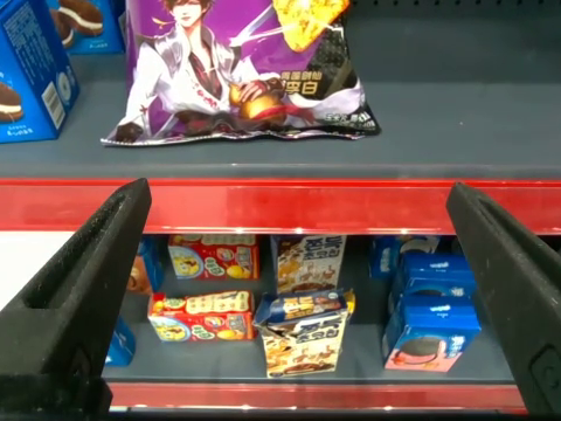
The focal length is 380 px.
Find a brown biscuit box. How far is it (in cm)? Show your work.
Position in the image: (300, 319)
Opposite edges: (262, 336), (342, 331)
Size in the image = sqrt((342 - 262)^2 + (336 - 331)^2) = 80 px
Actual size ≈ 10.2 cm
Distance from the camera = focal length * actual size / size in the image = 380 * 10.2 / 80 = 48.4 cm
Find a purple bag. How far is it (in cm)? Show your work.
Position in the image: (226, 85)
Opposite edges: (130, 73), (354, 73)
Size in the image = 354 - 130 = 224 px
Actual size ≈ 14.7 cm
Distance from the camera = focal length * actual size / size in the image = 380 * 14.7 / 224 = 24.9 cm
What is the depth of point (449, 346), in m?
0.498
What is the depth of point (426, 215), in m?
0.265
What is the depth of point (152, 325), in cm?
53.3
